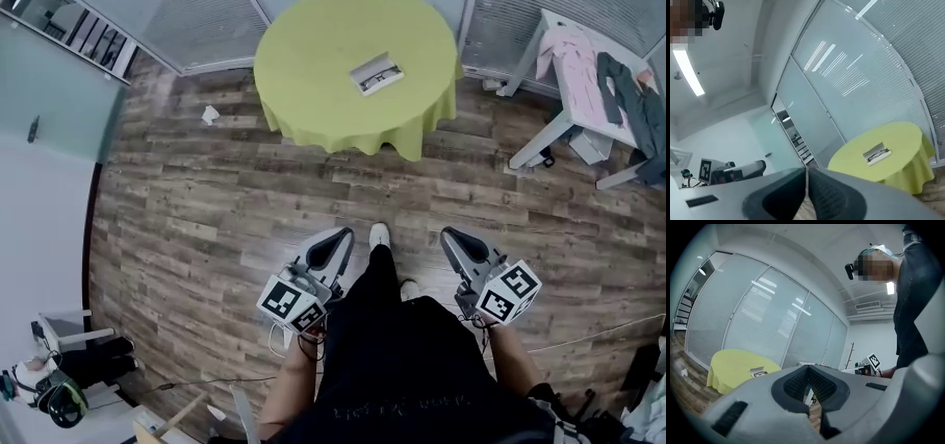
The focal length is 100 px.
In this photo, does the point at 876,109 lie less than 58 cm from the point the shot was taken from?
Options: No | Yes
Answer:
No
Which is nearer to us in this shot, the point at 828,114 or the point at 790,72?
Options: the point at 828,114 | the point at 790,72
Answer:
the point at 828,114
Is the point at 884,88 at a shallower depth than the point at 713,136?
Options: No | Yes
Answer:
Yes
